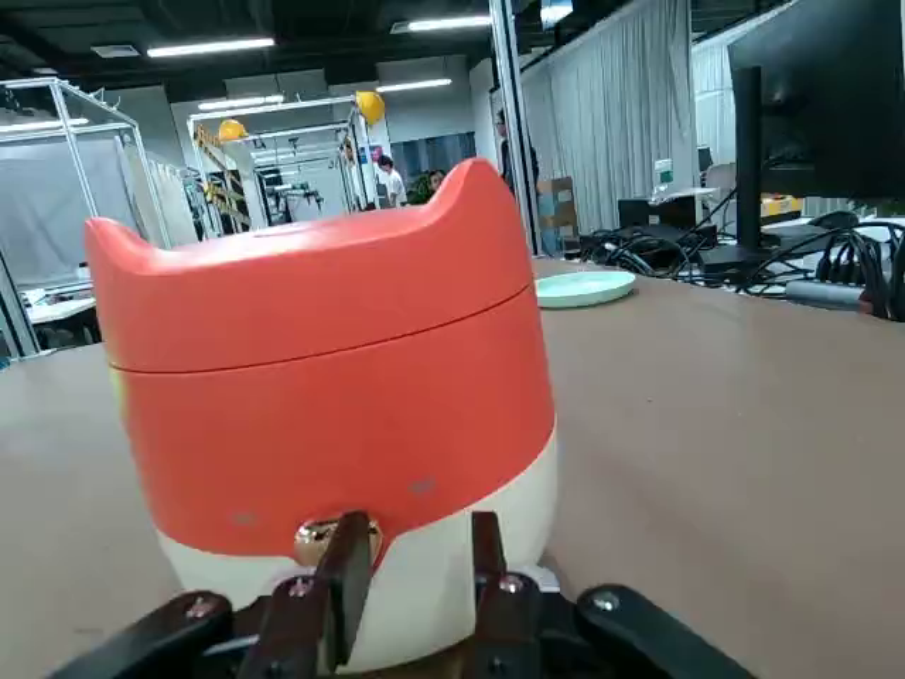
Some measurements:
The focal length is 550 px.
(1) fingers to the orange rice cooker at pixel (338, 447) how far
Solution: 37 mm
